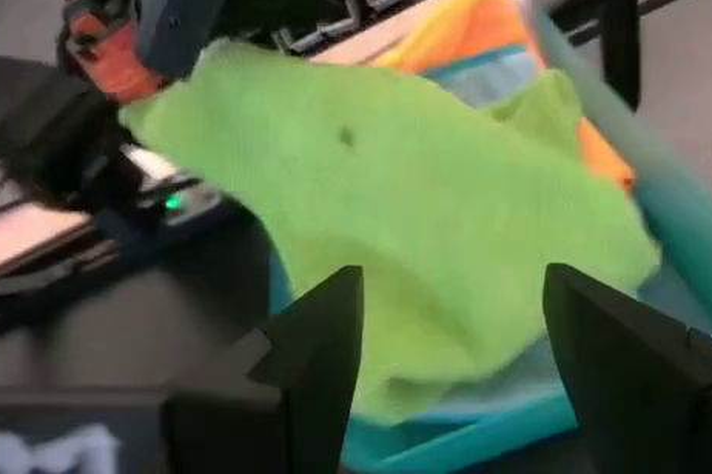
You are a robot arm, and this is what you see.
Are my finger tips less than 0.06 m off from the green towel at (x=424, y=190)? Answer yes or no. Answer: no
